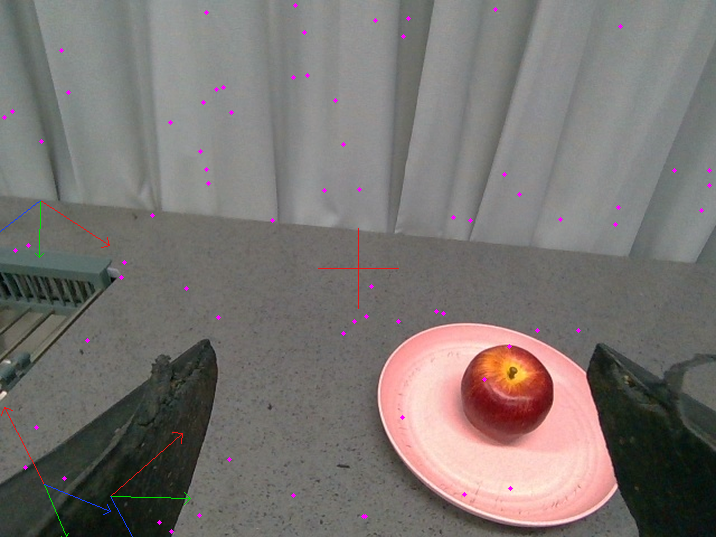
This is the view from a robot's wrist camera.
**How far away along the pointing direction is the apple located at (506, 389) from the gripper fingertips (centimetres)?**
20.3

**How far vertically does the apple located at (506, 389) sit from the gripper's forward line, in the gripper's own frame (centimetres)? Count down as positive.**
21.0

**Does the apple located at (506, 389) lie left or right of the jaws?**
right

